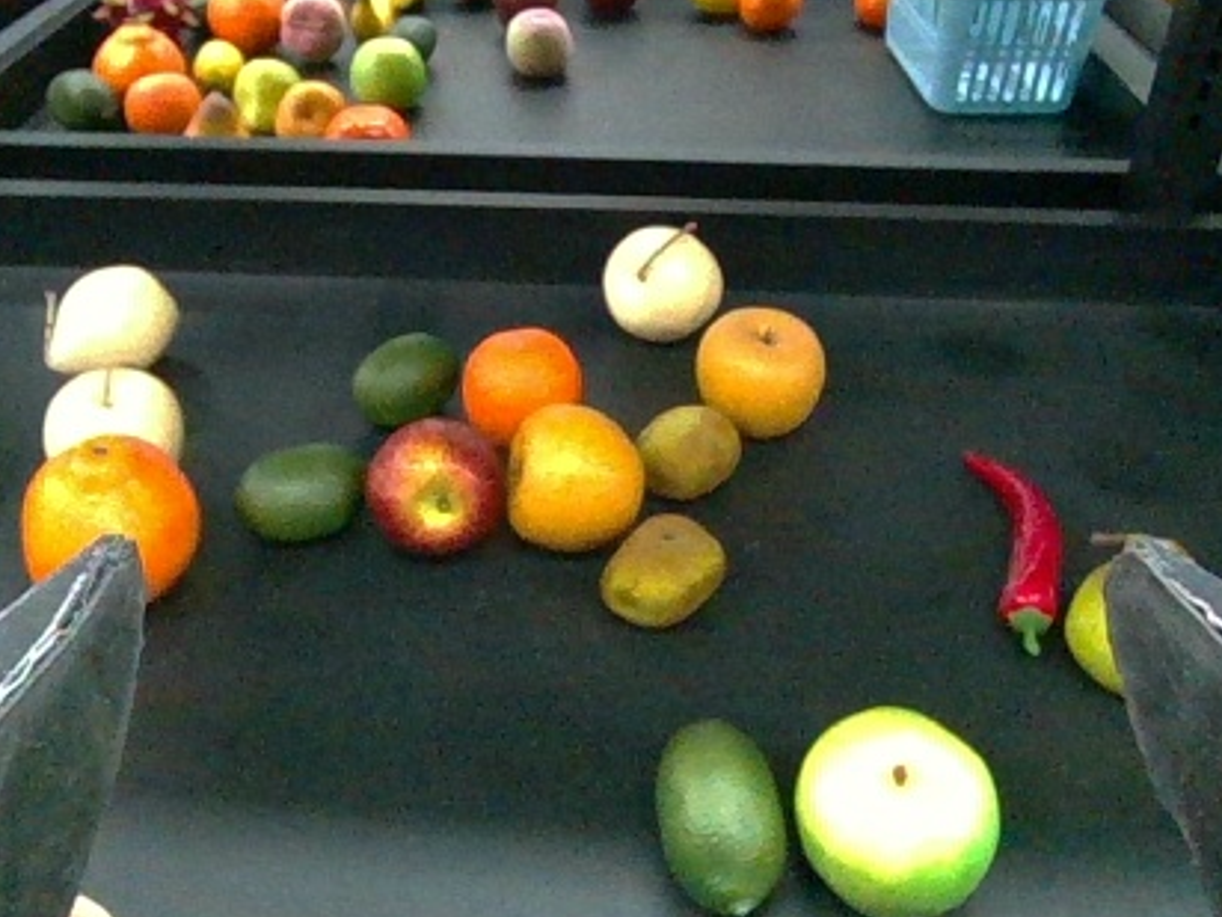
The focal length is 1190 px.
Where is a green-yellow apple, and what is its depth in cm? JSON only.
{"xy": [897, 805], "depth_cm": 49.7}
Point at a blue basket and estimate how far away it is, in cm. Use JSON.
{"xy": [989, 37], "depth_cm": 141.6}
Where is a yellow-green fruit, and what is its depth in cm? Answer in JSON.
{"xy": [1084, 612], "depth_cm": 63.6}
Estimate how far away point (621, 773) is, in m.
0.583
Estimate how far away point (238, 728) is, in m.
0.607
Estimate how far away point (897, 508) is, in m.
0.758
